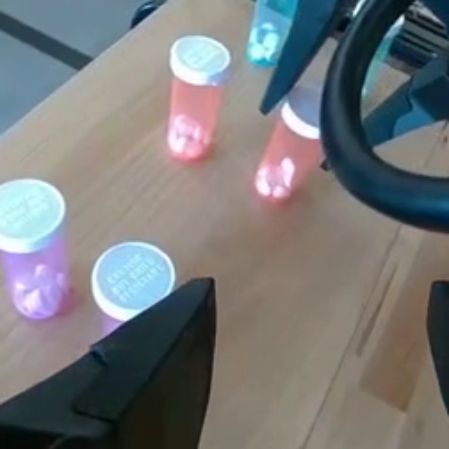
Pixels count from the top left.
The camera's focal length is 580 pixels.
> which one closer to camera, the pink bottle at (198, 54) or the white cap at (24, 205)?
white cap
> Would you mind estimating how wide the pink bottle at (198, 54) is? I need it in m. No need to be exact. Number only.
0.02
> Distance from the white cap at (24, 205) to the pink bottle at (198, 54)? I need it in m. No need to be exact. Number only.
0.11
